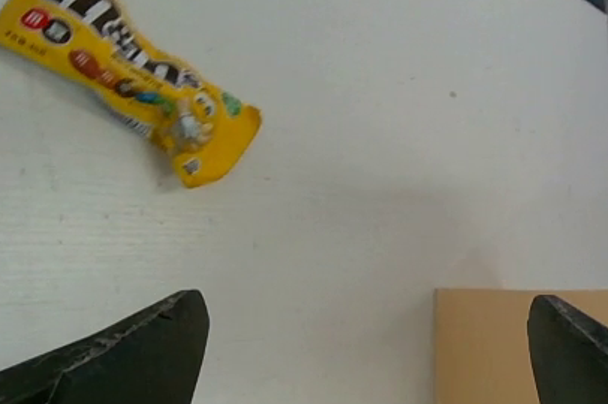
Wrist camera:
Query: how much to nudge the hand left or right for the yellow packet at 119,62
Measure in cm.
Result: About 12.1 cm left.
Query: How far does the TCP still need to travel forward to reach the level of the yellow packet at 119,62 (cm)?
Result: 15.7 cm from the fingertips.
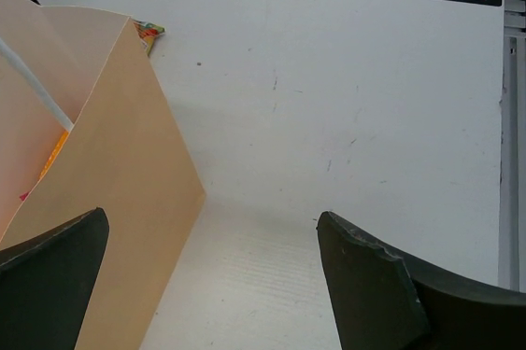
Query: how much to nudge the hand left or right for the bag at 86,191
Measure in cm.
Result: About 7.0 cm left.
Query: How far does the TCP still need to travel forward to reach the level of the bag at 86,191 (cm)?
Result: 3.7 cm from the fingertips.
